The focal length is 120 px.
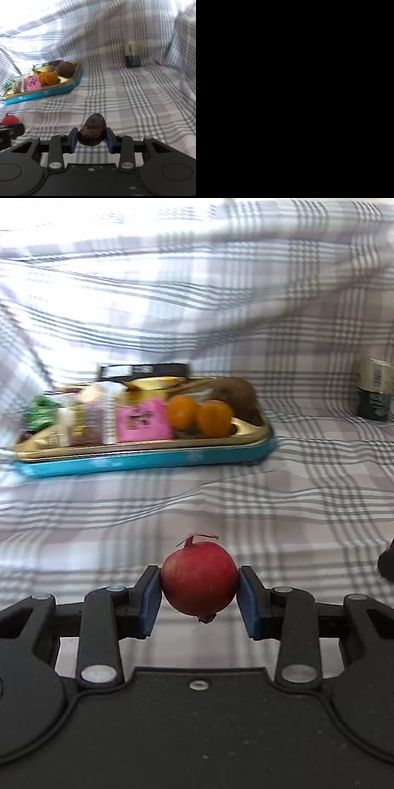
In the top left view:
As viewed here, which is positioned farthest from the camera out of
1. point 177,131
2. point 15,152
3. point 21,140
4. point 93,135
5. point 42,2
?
point 42,2

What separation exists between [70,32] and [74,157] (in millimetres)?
437

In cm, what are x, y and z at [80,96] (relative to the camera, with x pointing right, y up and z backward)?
(-4.3, 0.3, -30.1)

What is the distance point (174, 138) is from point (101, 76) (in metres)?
0.274

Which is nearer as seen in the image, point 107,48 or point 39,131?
point 39,131

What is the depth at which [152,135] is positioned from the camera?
175mm

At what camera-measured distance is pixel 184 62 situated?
0.310m

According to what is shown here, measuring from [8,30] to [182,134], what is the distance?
2.281ft

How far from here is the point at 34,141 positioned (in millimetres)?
76

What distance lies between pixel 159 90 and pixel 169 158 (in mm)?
248

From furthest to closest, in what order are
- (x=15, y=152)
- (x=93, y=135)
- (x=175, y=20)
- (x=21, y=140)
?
(x=175, y=20) → (x=21, y=140) → (x=93, y=135) → (x=15, y=152)

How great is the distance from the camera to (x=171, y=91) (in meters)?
0.260

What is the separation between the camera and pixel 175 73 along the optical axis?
0.319 m

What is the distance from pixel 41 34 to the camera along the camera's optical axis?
428 mm

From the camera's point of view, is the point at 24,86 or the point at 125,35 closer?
the point at 24,86

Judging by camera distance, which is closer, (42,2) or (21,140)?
(21,140)

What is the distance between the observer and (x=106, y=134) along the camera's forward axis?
0.403ft

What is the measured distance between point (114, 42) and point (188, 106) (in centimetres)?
34.0

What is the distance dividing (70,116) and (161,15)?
0.434 meters

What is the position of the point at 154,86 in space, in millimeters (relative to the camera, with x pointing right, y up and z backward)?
(146, 30, -290)

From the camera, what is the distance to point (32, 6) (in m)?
0.368

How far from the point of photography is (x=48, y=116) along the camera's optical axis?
25.4 cm

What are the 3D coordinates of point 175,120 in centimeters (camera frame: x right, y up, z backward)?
(14.0, -4.0, -18.6)
